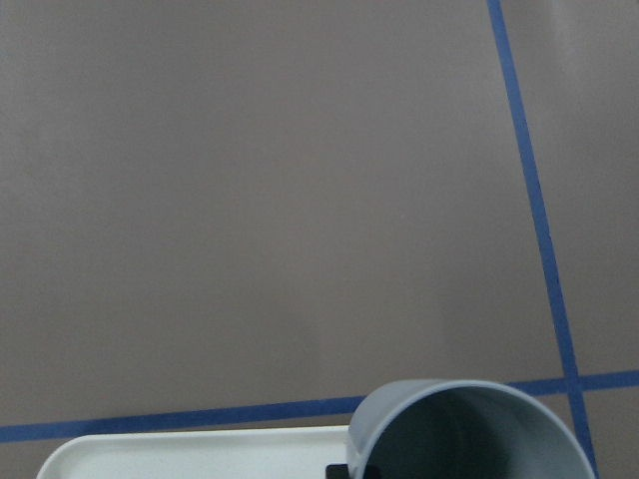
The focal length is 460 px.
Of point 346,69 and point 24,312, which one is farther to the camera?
point 346,69

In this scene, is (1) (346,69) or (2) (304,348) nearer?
(2) (304,348)

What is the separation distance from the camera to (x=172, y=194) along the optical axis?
0.336 m

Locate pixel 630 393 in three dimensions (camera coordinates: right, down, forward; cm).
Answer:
(20.4, 10.0, 30.4)

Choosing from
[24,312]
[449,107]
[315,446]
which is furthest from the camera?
[449,107]

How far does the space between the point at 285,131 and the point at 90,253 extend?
164 mm

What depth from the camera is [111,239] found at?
0.327 m

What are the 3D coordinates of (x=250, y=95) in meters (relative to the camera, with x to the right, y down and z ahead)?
(-0.053, -0.112, 0.354)

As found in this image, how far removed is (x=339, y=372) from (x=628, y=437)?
0.625 feet

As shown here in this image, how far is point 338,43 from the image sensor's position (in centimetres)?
36.5

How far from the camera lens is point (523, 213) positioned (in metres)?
0.334

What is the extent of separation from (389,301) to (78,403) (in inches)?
8.46

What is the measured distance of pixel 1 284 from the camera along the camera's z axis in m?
0.319

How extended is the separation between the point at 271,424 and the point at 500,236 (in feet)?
0.666

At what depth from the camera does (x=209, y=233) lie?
32.9 centimetres

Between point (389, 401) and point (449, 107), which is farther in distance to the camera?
point (449, 107)

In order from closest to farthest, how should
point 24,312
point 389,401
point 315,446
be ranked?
point 389,401, point 315,446, point 24,312

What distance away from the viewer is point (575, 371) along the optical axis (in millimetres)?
307

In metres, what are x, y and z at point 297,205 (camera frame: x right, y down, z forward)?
(-0.017, -0.027, 0.334)

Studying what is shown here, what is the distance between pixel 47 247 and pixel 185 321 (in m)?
0.113

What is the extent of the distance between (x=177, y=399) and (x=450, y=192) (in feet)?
0.774

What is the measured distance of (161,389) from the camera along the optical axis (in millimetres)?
302

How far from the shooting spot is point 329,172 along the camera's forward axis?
0.340m
